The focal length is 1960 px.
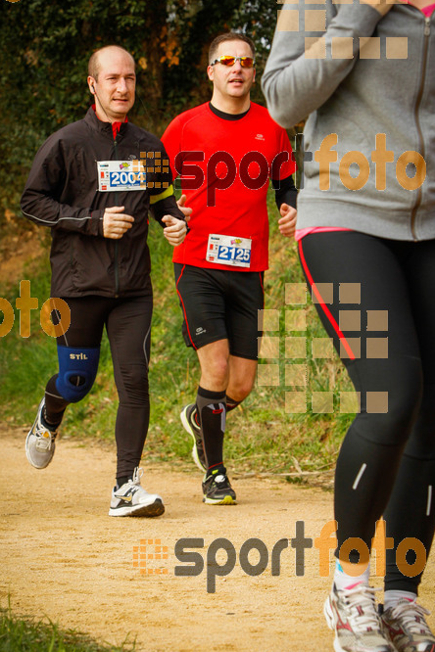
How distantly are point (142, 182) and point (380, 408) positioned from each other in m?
6.17

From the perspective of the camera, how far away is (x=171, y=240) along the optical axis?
36.1 ft

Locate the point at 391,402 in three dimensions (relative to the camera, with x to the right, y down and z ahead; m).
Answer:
(0.47, 0.21, 5.30)

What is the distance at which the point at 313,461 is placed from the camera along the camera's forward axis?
48.2ft

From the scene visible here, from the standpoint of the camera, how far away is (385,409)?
5323mm

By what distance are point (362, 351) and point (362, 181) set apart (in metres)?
0.49

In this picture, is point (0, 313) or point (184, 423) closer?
point (184, 423)

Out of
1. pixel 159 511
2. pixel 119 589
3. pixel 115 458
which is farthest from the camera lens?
pixel 115 458

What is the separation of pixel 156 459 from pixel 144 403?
5026mm

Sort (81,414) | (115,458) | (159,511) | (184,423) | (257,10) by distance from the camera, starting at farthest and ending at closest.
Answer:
(257,10) > (81,414) > (115,458) > (184,423) > (159,511)

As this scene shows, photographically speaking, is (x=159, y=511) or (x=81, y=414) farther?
(x=81, y=414)

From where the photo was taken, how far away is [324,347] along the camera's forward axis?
16.8 meters

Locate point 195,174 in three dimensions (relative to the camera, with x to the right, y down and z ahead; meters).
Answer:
(-0.14, -0.95, 12.34)

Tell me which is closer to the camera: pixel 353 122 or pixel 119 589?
pixel 353 122

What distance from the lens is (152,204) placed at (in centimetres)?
1166

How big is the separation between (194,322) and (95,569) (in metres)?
3.76

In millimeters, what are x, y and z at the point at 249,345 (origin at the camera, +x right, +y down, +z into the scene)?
(201, 120, 12330)

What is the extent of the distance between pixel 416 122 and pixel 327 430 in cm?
1014

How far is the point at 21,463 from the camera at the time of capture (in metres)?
16.0

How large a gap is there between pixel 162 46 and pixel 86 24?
1126 millimetres

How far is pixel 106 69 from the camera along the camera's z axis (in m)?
11.3

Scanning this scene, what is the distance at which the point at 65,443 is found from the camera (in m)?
18.5

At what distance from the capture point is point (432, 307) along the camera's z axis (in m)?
5.68
